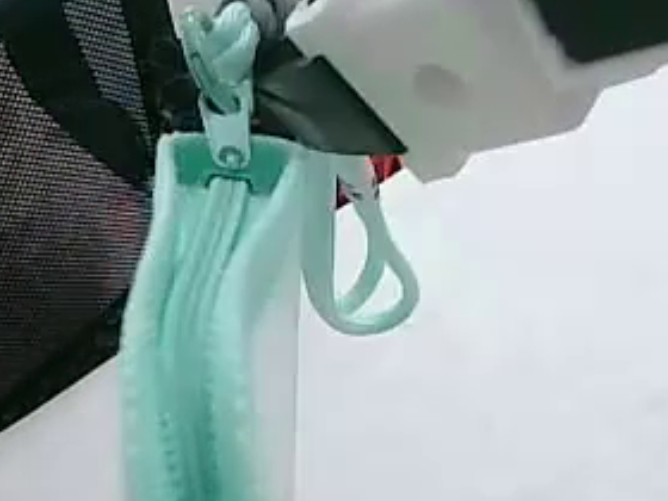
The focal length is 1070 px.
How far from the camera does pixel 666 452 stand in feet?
1.171

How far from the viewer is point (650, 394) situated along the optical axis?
381 millimetres

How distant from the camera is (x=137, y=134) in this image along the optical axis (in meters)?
0.663

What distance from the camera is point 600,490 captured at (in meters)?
0.354

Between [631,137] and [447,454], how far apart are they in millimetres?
206

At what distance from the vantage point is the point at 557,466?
37.0 centimetres

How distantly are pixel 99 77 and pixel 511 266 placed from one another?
285mm

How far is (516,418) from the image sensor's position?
0.398 meters

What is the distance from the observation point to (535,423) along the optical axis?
0.392 m

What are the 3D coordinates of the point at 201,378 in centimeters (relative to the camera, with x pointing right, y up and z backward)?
(-1.6, -1.6, -13.0)

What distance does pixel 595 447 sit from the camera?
1.216 feet

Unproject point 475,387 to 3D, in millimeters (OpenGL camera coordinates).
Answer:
(55, -53, -420)

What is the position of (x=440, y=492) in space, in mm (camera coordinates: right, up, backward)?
(38, -86, -381)

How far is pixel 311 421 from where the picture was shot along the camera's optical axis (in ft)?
1.454
